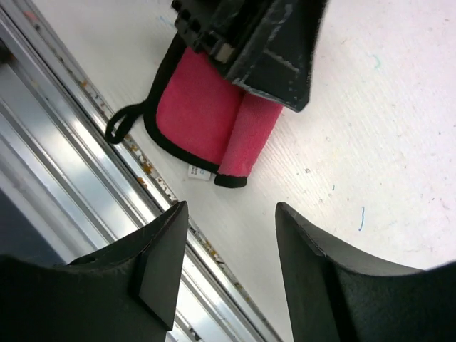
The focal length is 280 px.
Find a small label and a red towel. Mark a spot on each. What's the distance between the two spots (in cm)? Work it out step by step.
Small label: at (195, 172), depth ~ 25.6 cm
Red towel: at (212, 125), depth ~ 23.8 cm
Gap in the image plane ~ 4.4 cm
Depth gap = 25.6 - 23.8 = 1.8 cm
Total distance = sqrt(gap in the image plane**2 + depth gap**2) = sqrt(4.4**2 + 1.8**2) = 4.8 cm
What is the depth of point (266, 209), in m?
0.266
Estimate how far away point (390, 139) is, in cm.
27.1
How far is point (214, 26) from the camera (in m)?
0.138
